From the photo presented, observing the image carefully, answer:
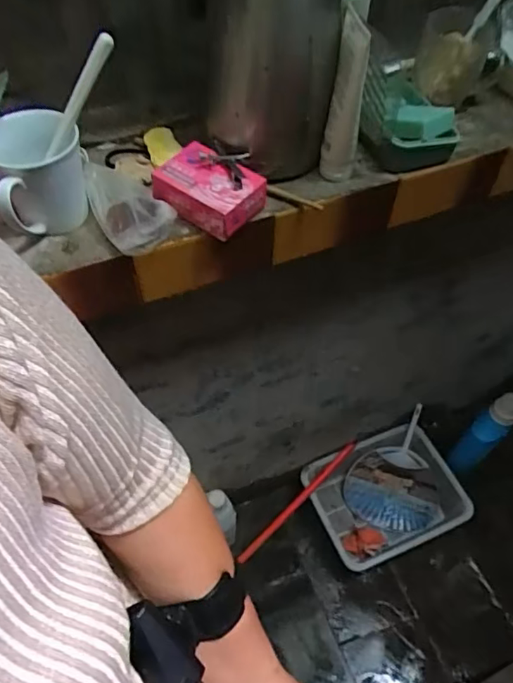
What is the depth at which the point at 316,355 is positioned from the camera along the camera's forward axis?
96.5cm

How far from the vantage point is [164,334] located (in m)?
0.776

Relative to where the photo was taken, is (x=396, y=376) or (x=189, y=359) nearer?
(x=189, y=359)

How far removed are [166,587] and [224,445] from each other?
729 mm

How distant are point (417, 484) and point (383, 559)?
8.79 inches

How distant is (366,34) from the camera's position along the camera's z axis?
19.19 inches

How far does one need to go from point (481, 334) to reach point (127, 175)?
94.4 centimetres

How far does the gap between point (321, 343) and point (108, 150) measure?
480 mm

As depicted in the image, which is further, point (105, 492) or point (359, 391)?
point (359, 391)

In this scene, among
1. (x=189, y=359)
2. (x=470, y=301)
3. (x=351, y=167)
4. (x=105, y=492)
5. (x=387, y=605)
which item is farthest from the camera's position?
(x=387, y=605)

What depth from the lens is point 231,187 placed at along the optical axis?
1.744 feet

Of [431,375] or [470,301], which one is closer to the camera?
[470,301]

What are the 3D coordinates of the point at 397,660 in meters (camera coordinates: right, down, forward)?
(0.315, 0.716, 1.197)

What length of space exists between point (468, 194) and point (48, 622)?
26.28 inches

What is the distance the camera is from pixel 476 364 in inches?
52.40

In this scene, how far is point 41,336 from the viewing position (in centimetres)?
24.7

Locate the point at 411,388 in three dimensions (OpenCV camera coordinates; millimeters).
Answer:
(368, 111, 1279)

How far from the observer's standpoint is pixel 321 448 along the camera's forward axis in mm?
1296

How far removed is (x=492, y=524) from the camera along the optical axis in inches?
54.73

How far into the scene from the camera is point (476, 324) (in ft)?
3.920

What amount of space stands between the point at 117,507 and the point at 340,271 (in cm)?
52.6

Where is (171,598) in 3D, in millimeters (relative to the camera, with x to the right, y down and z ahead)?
(-62, 188, 391)

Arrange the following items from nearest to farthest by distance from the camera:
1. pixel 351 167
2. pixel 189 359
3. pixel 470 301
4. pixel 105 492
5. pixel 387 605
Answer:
pixel 105 492, pixel 351 167, pixel 189 359, pixel 470 301, pixel 387 605
